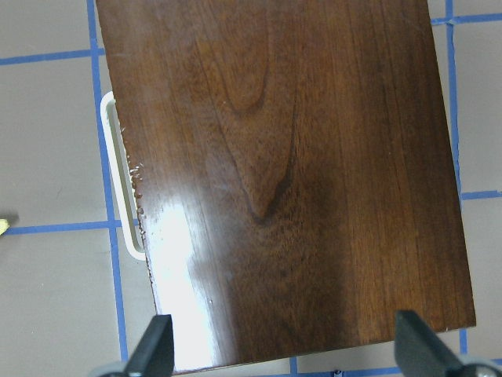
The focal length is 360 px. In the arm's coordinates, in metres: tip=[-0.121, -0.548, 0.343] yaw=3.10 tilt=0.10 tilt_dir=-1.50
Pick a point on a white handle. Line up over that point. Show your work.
White handle: at (112, 137)
Where the gripper would land: (271, 257)
Offset right in the picture ~ -0.157 m
Offset up in the picture ~ 0.110 m
Picture right, in the arm's axes = (cos(yaw), sin(yaw)) = (cos(3.10), sin(3.10)) = (-0.999, 0.042)
Picture up, in the arm's axes = (-sin(yaw), cos(yaw)) = (-0.042, -0.999)
Move = offset right * picture right + offset up * picture up = -0.157 * (-0.999, 0.042) + 0.110 * (-0.042, -0.999) = (0.152, -0.116) m
Target = tip + move = (-0.121, -0.548) + (0.152, -0.116) = (0.031, -0.664) m
Distance to move = sqrt(0.152**2 + (-0.116)**2) = 0.191 m
Lined up before moving (within 0.02 m)? 0.191 >= 0.02, so no
